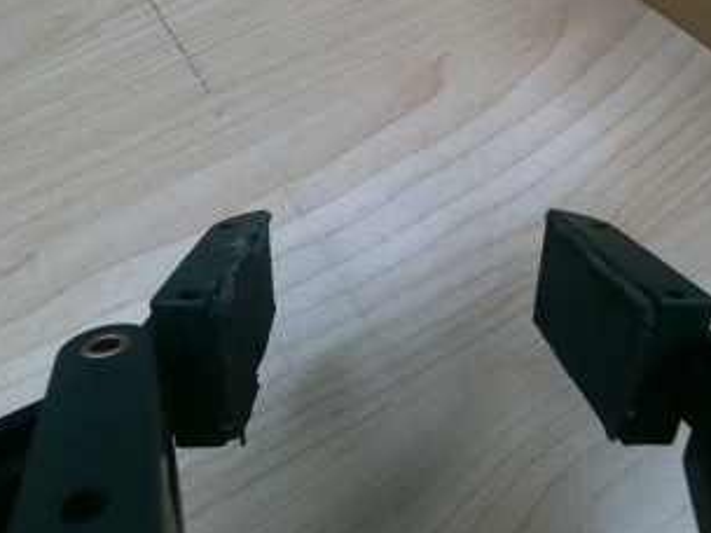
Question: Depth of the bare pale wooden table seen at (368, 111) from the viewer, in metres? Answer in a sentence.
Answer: In camera coordinates, the bare pale wooden table seen at (368, 111) has a depth of 0.153 m.

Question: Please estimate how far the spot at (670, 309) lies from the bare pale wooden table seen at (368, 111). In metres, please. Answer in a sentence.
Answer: The vector from the spot at (670, 309) to the bare pale wooden table seen at (368, 111) has a length of 0.109 m.

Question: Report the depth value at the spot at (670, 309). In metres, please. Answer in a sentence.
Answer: By my estimate, the spot at (670, 309) is 0.067 m from the camera.

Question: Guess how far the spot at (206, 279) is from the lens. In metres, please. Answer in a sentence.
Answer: From the lens, the spot at (206, 279) is about 0.076 m away.

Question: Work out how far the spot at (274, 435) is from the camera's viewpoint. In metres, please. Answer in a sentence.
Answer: The spot at (274, 435) appears at a camera distance of 0.113 m.

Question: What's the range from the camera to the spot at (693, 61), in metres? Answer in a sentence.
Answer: The range from the camera to the spot at (693, 61) is 0.153 m.

